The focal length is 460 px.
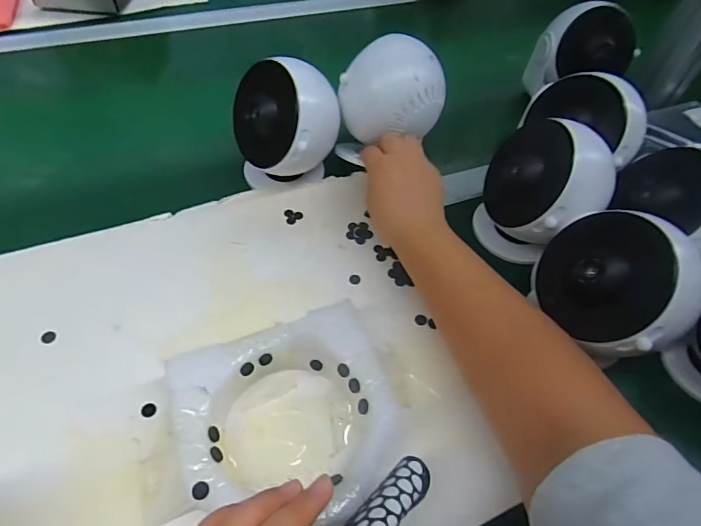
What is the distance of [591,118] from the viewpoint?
43.9 centimetres

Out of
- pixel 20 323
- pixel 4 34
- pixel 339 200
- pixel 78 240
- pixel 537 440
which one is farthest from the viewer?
pixel 4 34

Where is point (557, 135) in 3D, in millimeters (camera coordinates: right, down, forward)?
(172, -107, 386)

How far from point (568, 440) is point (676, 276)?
12.9 centimetres

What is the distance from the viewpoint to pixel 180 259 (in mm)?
405

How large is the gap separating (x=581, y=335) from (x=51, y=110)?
128.2 cm

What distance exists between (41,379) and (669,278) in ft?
1.477

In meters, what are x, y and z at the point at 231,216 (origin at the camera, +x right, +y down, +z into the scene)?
(-0.116, -0.045, 0.440)

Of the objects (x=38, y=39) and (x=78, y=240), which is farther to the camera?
(x=38, y=39)

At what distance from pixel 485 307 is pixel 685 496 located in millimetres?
157

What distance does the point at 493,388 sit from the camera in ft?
1.070

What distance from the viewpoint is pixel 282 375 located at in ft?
1.170

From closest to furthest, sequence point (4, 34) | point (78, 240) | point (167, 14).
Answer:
point (78, 240) → point (4, 34) → point (167, 14)

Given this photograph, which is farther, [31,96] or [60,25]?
[31,96]

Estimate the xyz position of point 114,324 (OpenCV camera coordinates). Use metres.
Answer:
(-0.193, 0.050, 0.367)

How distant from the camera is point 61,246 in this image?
40.3 cm

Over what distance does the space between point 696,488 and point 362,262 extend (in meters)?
0.283

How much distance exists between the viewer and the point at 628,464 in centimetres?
23.5

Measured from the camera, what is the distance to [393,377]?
371 mm

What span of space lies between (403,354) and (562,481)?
0.155 meters

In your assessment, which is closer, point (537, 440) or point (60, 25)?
point (537, 440)

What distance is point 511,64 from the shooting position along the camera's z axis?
0.752 metres

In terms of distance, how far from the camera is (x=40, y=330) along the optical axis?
0.359 m
